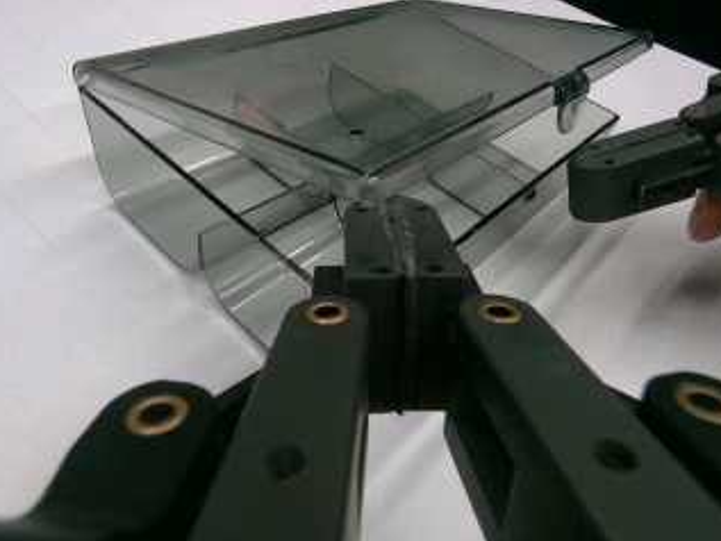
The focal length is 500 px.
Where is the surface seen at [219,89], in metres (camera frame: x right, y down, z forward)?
(-0.046, -0.060, 0.162)

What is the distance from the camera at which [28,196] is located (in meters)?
0.18

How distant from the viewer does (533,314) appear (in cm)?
7.7

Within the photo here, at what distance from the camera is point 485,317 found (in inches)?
2.99

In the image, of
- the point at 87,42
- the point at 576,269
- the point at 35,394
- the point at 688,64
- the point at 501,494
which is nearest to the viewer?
the point at 501,494

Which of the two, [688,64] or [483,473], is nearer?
[483,473]

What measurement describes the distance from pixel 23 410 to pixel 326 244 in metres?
0.11

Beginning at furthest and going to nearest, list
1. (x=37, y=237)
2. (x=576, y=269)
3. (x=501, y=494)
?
(x=576, y=269) > (x=37, y=237) > (x=501, y=494)

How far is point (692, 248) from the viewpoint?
0.798 feet

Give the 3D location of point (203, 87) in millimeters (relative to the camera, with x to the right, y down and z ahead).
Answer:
(-52, -60, 162)

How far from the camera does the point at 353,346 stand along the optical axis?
6.9 cm

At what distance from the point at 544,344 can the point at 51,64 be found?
10.72 inches

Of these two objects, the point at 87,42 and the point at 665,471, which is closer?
the point at 665,471

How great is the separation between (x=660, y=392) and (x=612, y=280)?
0.17m

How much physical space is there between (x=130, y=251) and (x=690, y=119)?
0.20 meters

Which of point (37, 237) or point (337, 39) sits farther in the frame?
point (337, 39)

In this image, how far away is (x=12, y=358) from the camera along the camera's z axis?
139 mm

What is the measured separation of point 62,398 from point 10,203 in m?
0.09

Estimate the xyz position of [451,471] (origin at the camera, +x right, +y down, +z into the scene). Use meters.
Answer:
(0.026, 0.058, 0.142)

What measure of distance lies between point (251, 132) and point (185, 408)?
0.294ft

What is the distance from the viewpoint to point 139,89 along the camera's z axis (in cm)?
15.6

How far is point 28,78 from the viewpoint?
0.755 ft

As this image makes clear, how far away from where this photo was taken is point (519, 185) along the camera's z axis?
251 millimetres
